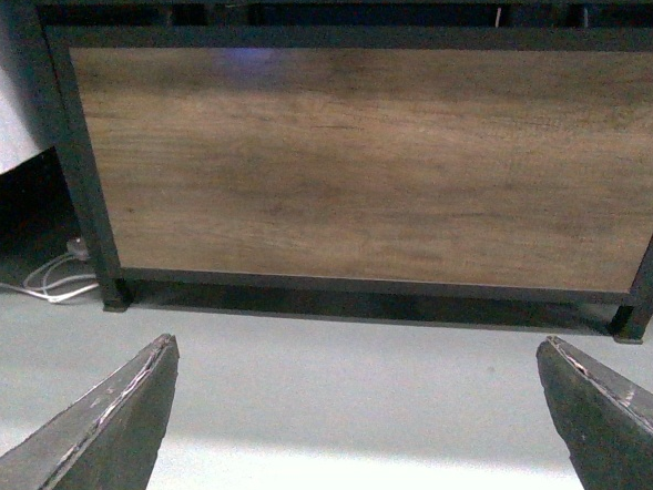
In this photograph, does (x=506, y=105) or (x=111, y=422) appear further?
(x=506, y=105)

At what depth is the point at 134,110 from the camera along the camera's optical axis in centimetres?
68.2

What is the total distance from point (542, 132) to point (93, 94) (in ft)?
2.248

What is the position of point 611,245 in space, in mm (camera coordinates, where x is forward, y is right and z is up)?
(745, 478, -1)

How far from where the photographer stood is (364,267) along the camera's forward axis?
798mm

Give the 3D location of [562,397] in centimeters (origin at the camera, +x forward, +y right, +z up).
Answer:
(9.1, 4.9, -3.2)

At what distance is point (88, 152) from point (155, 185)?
0.120 metres

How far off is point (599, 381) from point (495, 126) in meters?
0.644

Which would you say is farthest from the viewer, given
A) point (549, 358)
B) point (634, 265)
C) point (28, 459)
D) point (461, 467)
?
point (634, 265)

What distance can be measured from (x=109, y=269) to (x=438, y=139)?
653mm

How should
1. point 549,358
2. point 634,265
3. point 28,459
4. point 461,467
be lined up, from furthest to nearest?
point 634,265, point 461,467, point 549,358, point 28,459

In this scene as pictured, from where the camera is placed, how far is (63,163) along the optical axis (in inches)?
29.06

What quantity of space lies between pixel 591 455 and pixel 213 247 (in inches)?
29.92

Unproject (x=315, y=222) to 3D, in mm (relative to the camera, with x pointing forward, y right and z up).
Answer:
(758, -19, 39)

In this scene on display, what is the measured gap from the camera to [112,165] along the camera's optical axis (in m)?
0.732

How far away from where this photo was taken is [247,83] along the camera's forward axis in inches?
25.61

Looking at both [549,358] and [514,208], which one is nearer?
[549,358]

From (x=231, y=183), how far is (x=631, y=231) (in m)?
0.663

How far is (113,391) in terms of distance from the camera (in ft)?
0.250

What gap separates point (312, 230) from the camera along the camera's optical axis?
0.766 metres

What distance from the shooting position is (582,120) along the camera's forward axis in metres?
0.650

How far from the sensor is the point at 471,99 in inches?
25.34

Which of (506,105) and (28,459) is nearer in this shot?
(28,459)
